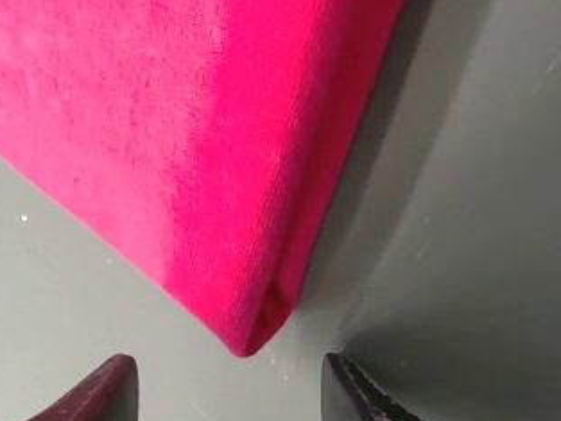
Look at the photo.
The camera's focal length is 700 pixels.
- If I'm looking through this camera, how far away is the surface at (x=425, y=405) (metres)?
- ~0.134m.
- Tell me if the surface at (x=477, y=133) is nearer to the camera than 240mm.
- Yes.
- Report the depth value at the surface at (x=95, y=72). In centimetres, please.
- ~13.2cm.
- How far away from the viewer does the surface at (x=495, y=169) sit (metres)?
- ~0.107m.
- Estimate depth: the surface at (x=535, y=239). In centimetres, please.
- ~10.7cm.
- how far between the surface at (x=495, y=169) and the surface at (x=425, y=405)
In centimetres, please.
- ~5.1cm.
